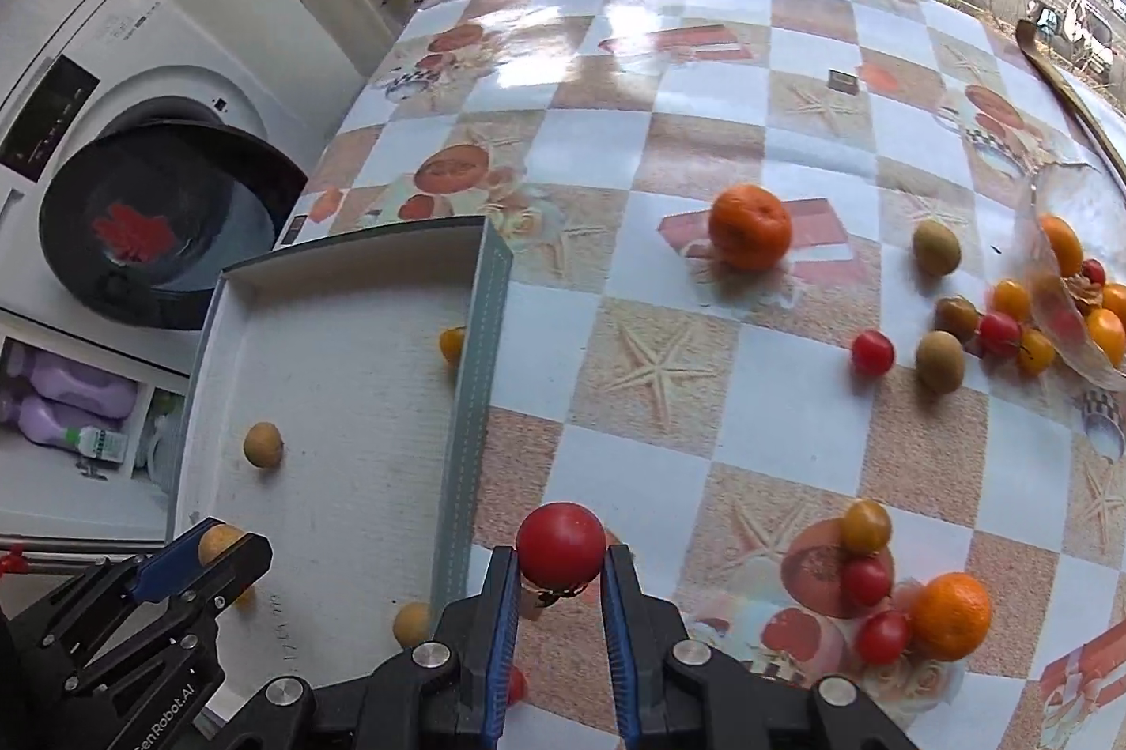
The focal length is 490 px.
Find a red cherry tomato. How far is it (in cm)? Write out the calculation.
Pixel: (562, 544)
Edges: (517, 553), (606, 540)
Size in pixels = sqrt((606 - 517)^2 + (553 - 540)^2) = 90 px
Physical size ≈ 2.2 cm
Distance from the camera = focal length * physical size / size in pixels = 490 * 2.2 / 90 = 12.0 cm
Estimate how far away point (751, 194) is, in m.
0.176
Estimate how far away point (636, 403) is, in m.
0.206
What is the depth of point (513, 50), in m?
0.273
